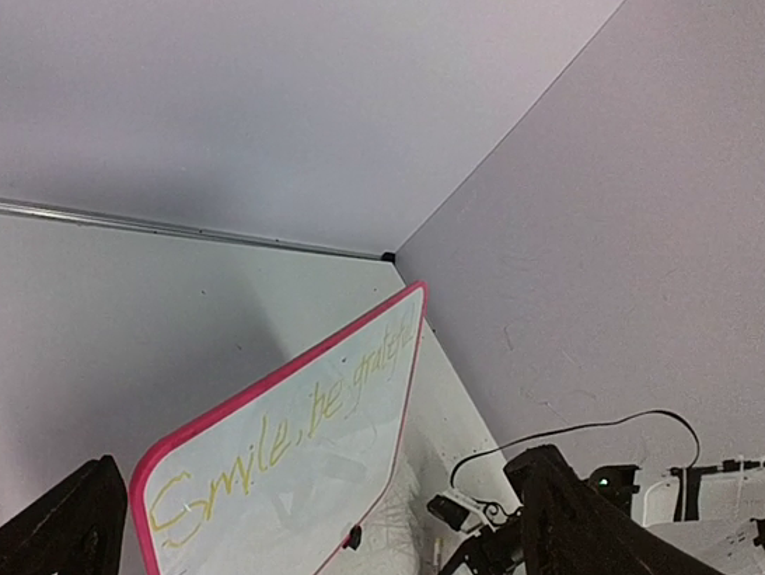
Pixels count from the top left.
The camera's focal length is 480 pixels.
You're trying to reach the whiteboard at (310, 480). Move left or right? Left, I think.
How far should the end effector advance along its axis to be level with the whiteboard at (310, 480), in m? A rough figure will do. Approx. 0.17 m.
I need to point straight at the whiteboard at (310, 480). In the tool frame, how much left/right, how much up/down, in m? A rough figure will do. Go 0.01 m left and 0.22 m down.
